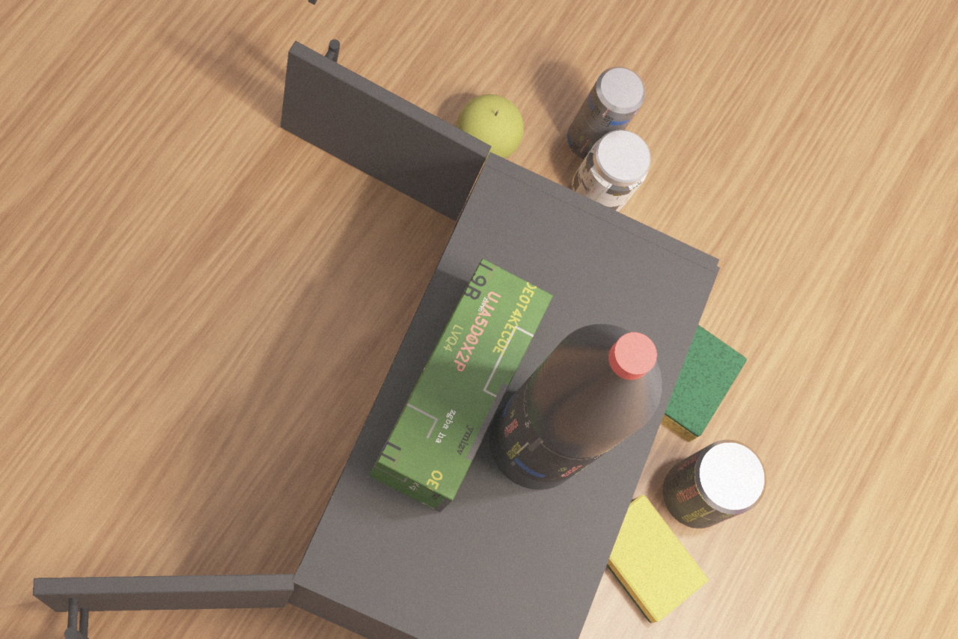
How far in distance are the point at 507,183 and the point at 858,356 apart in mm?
481

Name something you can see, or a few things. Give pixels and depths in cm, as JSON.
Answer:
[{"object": "bottle", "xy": [576, 405], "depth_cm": 100.1}]

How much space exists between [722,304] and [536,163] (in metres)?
0.258

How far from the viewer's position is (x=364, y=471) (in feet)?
3.969

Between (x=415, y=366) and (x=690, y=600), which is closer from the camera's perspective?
(x=415, y=366)

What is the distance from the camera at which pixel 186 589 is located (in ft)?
3.788

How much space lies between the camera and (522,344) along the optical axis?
1196 mm

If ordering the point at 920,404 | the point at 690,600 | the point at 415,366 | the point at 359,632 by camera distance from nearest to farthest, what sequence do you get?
the point at 415,366, the point at 359,632, the point at 690,600, the point at 920,404

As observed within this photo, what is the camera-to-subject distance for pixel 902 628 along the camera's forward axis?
144.8cm

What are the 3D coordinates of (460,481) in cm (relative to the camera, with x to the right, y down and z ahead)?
(-1.5, 13.6, 115.2)

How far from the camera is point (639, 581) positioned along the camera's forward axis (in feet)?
4.539

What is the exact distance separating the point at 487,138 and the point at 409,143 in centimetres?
11.9

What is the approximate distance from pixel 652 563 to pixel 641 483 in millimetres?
90

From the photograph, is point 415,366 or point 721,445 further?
point 721,445

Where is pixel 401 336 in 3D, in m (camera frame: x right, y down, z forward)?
(-0.081, 0.018, 1.438)

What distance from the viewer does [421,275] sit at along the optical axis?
146.1cm

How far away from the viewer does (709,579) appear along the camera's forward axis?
4.673 ft

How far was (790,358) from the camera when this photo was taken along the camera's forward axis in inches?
59.52
